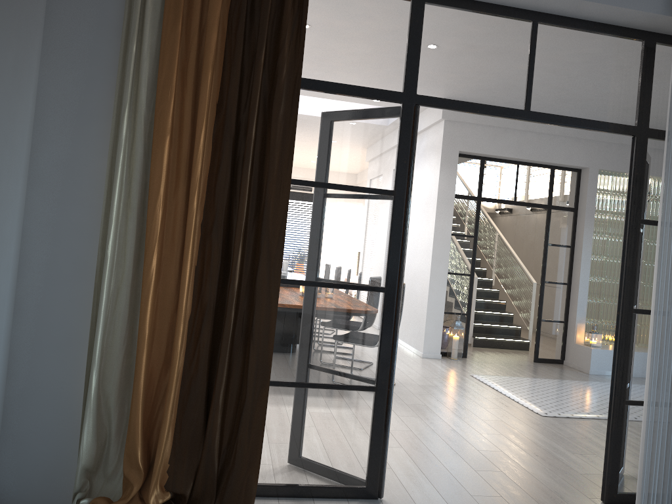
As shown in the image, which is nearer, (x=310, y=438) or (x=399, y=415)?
(x=310, y=438)

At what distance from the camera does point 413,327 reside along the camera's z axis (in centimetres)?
795

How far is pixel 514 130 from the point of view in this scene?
25.2ft

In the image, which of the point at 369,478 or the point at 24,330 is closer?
the point at 24,330

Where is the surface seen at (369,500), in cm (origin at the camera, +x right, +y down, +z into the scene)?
(17, 138, 304)

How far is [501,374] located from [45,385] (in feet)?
17.8

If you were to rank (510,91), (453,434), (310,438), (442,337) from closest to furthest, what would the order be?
(310,438), (510,91), (453,434), (442,337)

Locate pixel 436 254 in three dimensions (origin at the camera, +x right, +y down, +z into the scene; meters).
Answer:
(1.30, 0.23, 7.49)

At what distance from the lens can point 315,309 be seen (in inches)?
118

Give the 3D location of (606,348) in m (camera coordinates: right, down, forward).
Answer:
(3.54, 1.46, 7.63)

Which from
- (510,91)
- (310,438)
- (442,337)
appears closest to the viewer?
(310,438)

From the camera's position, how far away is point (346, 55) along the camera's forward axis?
3041 mm

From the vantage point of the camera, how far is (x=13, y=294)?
2.54 meters

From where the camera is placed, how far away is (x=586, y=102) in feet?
10.7

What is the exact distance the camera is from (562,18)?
324cm

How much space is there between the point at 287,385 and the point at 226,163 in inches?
46.3

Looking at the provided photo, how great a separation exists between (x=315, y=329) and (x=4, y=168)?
5.20 feet

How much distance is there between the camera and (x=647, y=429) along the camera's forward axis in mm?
3031

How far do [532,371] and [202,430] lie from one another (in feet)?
18.5

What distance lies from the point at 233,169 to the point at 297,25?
721 millimetres

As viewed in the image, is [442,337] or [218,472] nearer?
[218,472]

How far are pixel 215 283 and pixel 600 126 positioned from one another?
7.52ft

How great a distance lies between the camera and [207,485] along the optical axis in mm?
2527
